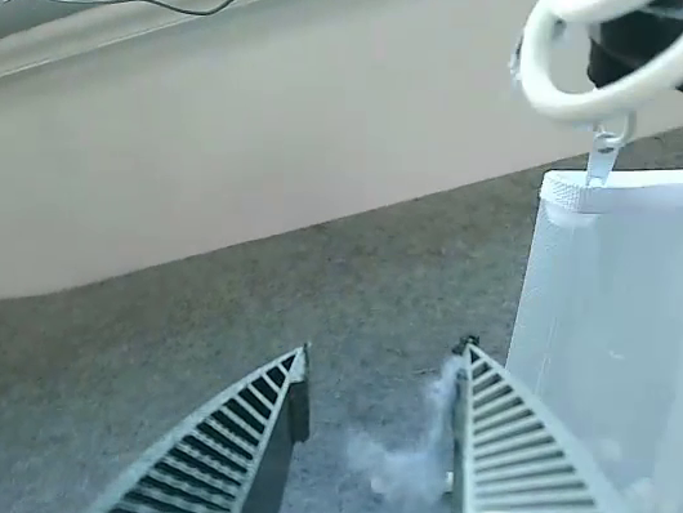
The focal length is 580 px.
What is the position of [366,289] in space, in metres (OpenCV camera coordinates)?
(0.022, 0.029, 0.507)

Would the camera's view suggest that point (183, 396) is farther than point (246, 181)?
No

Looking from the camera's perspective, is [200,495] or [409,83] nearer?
[200,495]

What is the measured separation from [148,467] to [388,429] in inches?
12.46

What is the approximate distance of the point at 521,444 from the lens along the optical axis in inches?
3.72

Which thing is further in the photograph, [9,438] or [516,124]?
[516,124]

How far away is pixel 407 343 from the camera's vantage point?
17.63 inches

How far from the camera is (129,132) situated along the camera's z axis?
1.773ft

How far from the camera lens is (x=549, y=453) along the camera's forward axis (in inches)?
3.63

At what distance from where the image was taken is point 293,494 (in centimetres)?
36.5

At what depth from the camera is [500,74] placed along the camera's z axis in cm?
56.2

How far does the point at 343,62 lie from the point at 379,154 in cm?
9.8

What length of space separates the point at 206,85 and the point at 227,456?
47.7 cm

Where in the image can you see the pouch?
[634,340]

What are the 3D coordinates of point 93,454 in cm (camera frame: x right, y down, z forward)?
(-18.1, 14.4, 41.6)

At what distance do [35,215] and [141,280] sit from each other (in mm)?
120

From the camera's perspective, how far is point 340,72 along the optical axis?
537mm

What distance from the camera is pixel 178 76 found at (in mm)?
517
